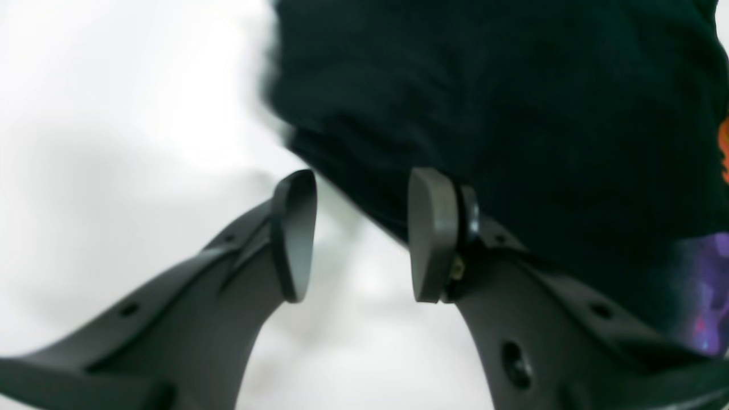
Question: What distance separates the surface at (193, 107) from the camera in centimetres? Leave out the unit.
Answer: 16.2

Question: What distance separates the surface at (634, 215) from the camera in centimetres? Leave out the unit.
Answer: 17.1

Question: What distance separates the surface at (211, 76) from the camera in centimetres? Leave out the unit.
Answer: 16.1

Question: What distance separates the surface at (130, 259) from the camera in centimetres? Leave out the unit.
Answer: 16.5

Question: What distance separates the surface at (286, 259) from the camera in centimetres? Leave out the unit.
Answer: 8.9

